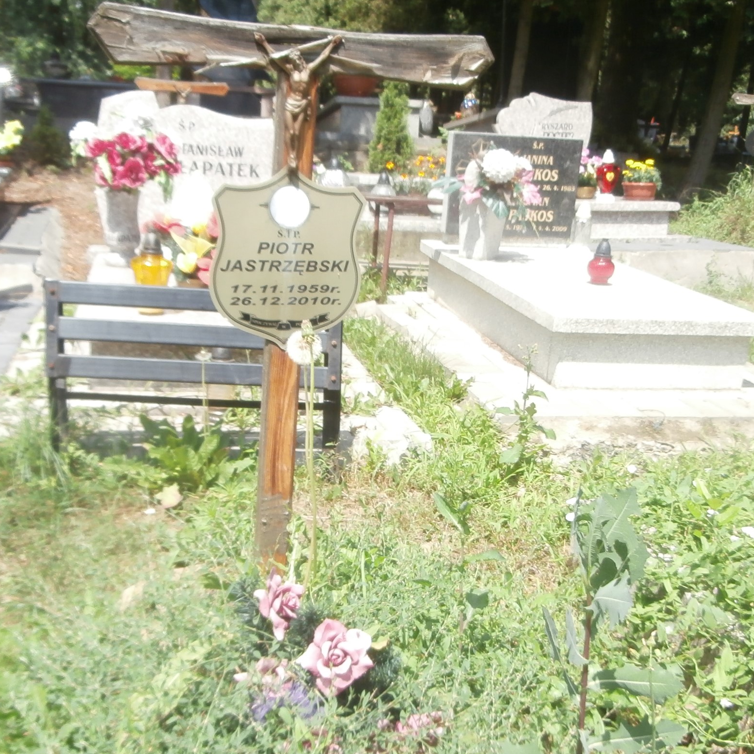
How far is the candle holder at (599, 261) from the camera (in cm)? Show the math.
Edge pixels: (609, 242), (589, 282)
Real span: about 19.8 cm
Apparent span = sqrt((609 - 589)^2 + (282 - 242)^2) = 45 px
Focal length: about 1000 px
Depth = focal length * real span / apparent span = 1000 * 19.8 / 45 = 440.0 cm
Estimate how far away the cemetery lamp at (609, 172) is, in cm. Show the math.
Edge pixels: (605, 150), (611, 197)
Real span: about 30.5 cm
Apparent span = sqrt((611 - 605)^2 + (197 - 150)^2) = 47 px
Depth = focal length * real span / apparent span = 1000 * 30.5 / 47 = 648.9 cm
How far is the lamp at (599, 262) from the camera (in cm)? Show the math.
Edge pixels: (609, 242), (589, 282)
Real span: about 19.9 cm
Apparent span = sqrt((609 - 589)^2 + (282 - 242)^2) = 45 px
Depth = focal length * real span / apparent span = 1000 * 19.9 / 45 = 442.2 cm
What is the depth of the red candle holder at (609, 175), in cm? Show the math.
Edge pixels: (605, 150), (611, 197)
Real span: about 30.5 cm
Apparent span = sqrt((611 - 605)^2 + (197 - 150)^2) = 47 px
Depth = focal length * real span / apparent span = 1000 * 30.5 / 47 = 648.9 cm
